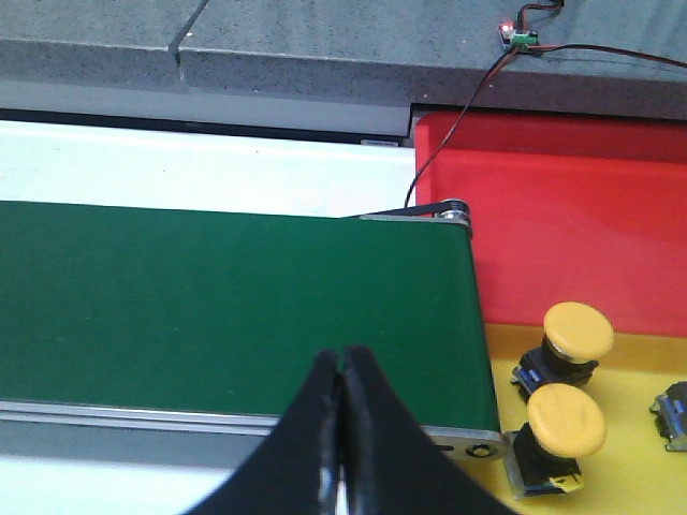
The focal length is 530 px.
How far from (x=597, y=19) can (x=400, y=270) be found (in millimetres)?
393

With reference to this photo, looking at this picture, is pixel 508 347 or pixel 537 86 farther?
pixel 537 86

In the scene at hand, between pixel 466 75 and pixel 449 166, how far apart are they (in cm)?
8.7

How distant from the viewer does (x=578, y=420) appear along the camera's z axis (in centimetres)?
26.3

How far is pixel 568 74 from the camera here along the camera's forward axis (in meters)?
0.47

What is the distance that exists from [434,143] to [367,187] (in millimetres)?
79

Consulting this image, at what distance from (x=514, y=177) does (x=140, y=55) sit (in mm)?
367

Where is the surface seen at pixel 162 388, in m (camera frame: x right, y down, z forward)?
(-0.093, 0.075, 0.279)

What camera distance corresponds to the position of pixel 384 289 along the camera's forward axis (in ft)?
1.08

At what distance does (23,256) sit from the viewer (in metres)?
0.34

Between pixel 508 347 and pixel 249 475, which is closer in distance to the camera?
pixel 249 475

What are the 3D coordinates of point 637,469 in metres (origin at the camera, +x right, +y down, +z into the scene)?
(0.178, 0.135, 0.320)

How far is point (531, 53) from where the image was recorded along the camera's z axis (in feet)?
1.59

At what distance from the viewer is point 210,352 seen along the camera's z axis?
0.29 m

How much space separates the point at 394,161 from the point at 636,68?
0.23m

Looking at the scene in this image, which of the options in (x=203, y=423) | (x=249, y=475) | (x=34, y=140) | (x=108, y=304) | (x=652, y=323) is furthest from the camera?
(x=34, y=140)

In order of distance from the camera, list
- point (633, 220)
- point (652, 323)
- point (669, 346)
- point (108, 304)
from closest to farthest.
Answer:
1. point (108, 304)
2. point (669, 346)
3. point (652, 323)
4. point (633, 220)

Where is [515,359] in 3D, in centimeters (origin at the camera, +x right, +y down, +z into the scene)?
(12.2, 7.9, 36.7)

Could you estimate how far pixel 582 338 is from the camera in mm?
294

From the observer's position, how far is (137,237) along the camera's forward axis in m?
0.35

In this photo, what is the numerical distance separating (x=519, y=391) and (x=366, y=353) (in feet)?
0.92

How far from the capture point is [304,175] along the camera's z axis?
0.51 meters

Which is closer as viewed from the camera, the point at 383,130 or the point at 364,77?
the point at 364,77
